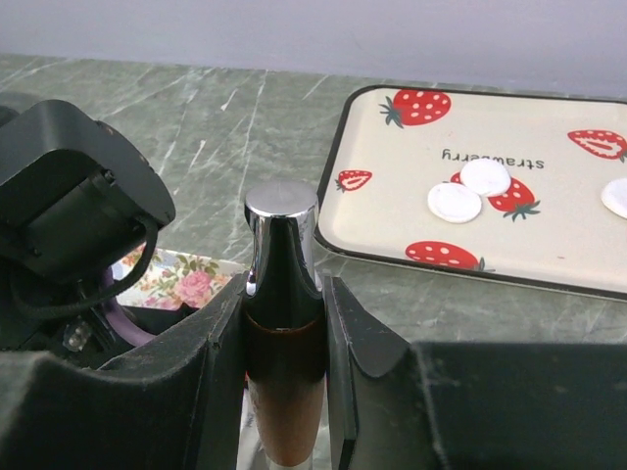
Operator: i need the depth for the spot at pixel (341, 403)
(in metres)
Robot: 0.08 m.
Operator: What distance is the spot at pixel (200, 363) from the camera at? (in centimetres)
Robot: It's 8 cm away.
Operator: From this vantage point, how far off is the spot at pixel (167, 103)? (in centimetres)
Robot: Maybe 60 cm.
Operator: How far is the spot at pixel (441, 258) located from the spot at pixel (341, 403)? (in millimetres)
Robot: Best guess: 346 mm.
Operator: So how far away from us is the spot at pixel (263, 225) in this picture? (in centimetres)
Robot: It's roughly 10 cm from the lens.
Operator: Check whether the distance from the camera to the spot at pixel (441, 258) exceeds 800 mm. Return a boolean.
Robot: false
